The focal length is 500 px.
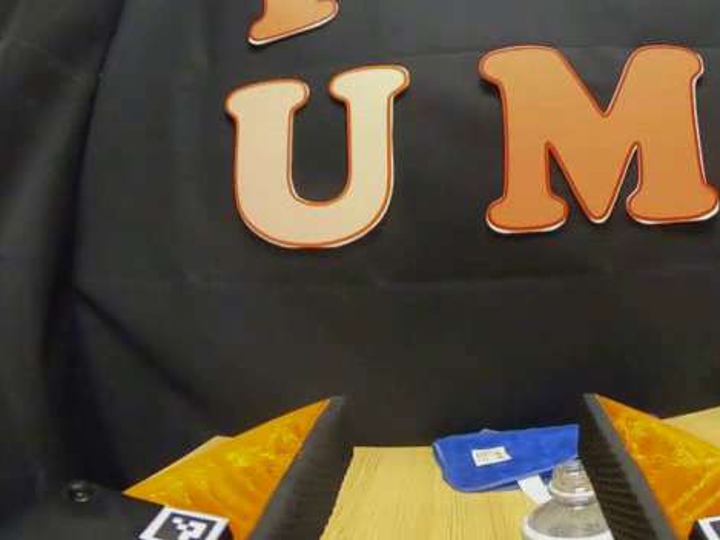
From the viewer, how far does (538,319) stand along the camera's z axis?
25.83 inches

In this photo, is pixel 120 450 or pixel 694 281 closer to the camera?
pixel 694 281

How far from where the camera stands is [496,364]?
68.1cm

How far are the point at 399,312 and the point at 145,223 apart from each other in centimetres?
45.6

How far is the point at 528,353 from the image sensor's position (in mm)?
669

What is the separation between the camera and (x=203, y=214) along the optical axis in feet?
2.450

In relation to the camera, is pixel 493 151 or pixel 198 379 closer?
pixel 493 151

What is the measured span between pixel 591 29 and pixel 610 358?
57.4 cm

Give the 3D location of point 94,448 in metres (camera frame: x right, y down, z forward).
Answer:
(-0.555, 0.427, 0.835)

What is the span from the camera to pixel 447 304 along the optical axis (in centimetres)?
67.3

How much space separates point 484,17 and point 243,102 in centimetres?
41.5

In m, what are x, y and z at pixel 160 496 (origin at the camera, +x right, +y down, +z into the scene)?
(-0.047, 0.059, 0.094)

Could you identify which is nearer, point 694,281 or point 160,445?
point 694,281

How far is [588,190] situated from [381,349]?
0.388m

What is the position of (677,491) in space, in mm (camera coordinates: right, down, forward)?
(62, 58, 79)

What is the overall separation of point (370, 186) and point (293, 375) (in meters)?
0.344

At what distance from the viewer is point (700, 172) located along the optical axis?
1.864 feet

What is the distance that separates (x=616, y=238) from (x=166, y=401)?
793 millimetres

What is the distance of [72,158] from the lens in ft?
2.669

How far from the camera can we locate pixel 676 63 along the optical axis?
0.550 meters

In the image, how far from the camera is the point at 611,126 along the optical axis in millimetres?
586
